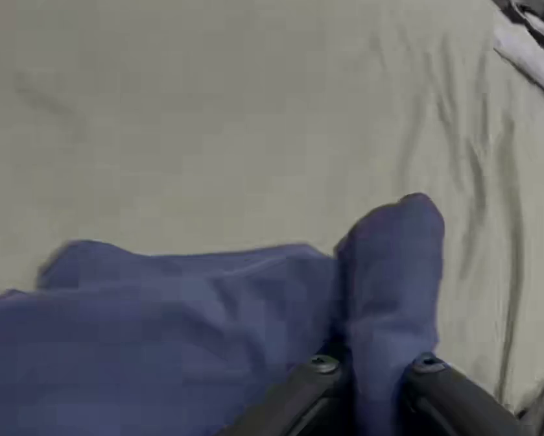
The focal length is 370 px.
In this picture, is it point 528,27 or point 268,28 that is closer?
point 268,28

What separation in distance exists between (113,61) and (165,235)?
0.431 feet

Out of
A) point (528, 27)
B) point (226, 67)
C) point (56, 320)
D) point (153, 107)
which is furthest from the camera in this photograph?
point (528, 27)

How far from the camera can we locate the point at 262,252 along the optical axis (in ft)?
0.69

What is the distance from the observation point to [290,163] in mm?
256

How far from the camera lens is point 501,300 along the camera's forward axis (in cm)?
27.0

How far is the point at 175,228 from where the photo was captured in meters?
0.20

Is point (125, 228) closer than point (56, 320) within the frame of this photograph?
No

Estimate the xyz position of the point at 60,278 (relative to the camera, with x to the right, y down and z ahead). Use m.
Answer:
(-0.103, 0.030, 0.162)

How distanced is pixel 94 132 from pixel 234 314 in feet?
0.43

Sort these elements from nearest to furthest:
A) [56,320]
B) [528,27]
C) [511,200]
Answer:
[56,320] → [511,200] → [528,27]

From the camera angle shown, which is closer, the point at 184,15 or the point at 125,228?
the point at 125,228

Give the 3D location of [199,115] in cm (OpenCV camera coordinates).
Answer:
(-5.1, -6.7, 24.2)

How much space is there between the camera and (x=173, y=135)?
22.6cm

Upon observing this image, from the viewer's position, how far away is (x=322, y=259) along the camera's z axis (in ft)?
0.71

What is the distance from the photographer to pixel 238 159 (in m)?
0.24

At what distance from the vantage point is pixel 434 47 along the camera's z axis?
17.49 inches

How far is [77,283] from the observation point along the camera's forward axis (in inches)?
6.43

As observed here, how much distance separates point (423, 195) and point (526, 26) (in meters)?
4.00

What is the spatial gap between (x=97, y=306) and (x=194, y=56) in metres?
0.19

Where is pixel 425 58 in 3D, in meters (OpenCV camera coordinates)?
(0.192, -0.208, 0.416)

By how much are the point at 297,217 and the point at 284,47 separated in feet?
0.57

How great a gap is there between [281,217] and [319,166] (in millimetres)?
57
